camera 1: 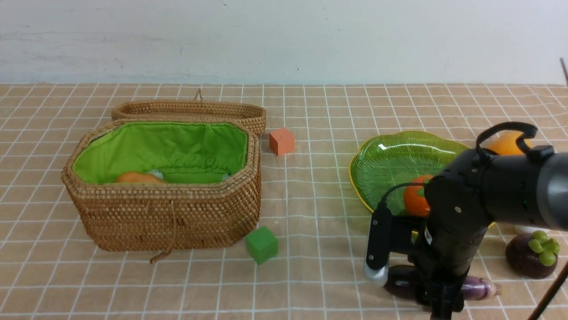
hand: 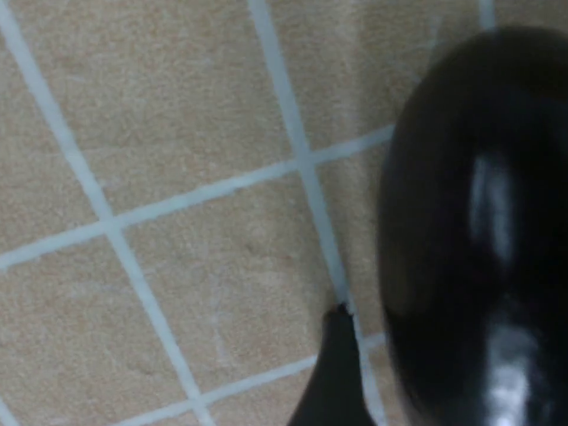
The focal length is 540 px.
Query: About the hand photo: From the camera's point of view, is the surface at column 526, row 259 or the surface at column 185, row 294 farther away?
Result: surface at column 185, row 294
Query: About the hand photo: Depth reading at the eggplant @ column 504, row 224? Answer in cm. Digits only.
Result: 8.8
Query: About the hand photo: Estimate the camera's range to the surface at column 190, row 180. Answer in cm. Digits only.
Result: 11.0
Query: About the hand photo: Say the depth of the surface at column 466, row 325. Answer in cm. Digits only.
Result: 9.2
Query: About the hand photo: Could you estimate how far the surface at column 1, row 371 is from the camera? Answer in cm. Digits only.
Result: 11.7
